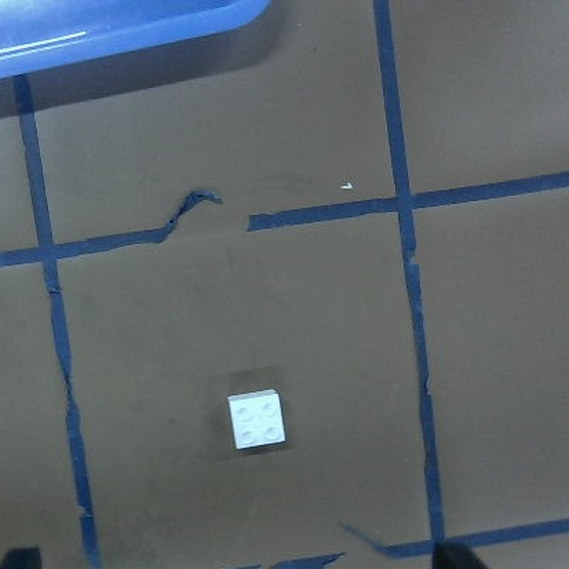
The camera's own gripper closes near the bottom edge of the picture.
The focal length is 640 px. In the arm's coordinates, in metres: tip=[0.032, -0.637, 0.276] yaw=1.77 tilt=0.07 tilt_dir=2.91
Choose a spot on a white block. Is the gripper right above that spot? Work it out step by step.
White block: pixel (258, 426)
Where the gripper would land: (194, 404)
Gap right in the picture ≈ 0.040 m
Gap up in the picture ≈ -0.012 m
Picture right, in the arm's axes = (cos(yaw), sin(yaw)) = (cos(1.77), sin(1.77)) = (-0.198, 0.980)
Picture up, in the arm's axes = (-sin(yaw), cos(yaw)) = (-0.980, -0.198)
Move = gap right * picture right + gap up * picture up = 0.040 * (-0.198, 0.980) + (-0.012) * (-0.980, -0.198) = (0.004, 0.042) m
New position = tip + move = (0.032, -0.637) + (0.004, 0.042) = (0.036, -0.595) m
Distance to move = sqrt(0.004^2 + 0.042^2) = 0.042 m
Lined up (within 0.02 m)? 0.042 >= 0.02, so no
